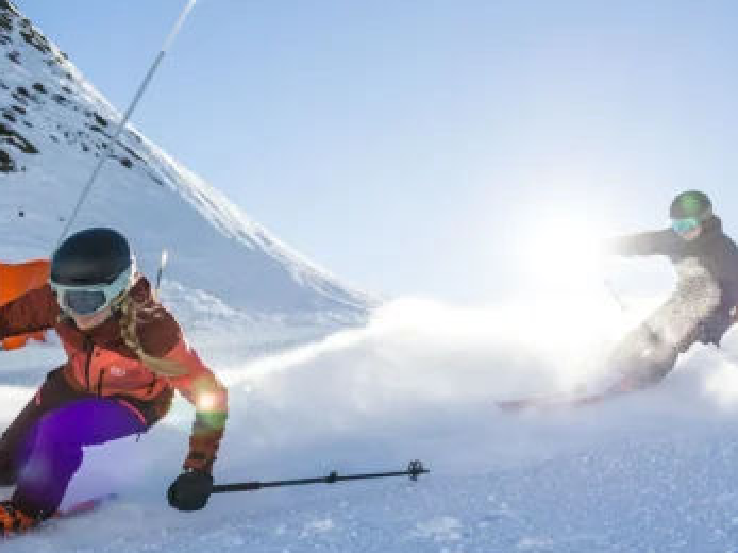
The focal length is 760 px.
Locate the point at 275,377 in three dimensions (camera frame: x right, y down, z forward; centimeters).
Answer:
(-87, 93, 696)

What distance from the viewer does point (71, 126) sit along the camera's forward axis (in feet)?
116

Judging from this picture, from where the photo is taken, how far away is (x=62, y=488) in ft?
11.8

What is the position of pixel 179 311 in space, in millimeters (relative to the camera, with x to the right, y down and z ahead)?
(-5190, 958, 20518)

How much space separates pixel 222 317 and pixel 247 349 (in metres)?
8.12

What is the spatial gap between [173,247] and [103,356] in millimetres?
25717

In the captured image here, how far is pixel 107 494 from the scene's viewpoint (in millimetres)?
4075

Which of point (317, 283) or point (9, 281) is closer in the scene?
point (9, 281)

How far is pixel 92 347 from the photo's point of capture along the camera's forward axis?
157 inches

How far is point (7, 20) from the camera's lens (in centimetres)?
4321

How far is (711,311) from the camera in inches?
279

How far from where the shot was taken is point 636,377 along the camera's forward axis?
652 cm

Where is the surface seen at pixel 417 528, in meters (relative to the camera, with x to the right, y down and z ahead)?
(0.18, 0.96, 2.93)

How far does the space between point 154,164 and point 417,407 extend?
34.8m

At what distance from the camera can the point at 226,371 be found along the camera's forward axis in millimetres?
9550

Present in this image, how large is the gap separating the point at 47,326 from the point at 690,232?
5898 millimetres

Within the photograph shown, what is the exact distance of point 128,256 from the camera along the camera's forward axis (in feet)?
12.7

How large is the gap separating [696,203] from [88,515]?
6076 millimetres

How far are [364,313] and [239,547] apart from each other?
2535 centimetres
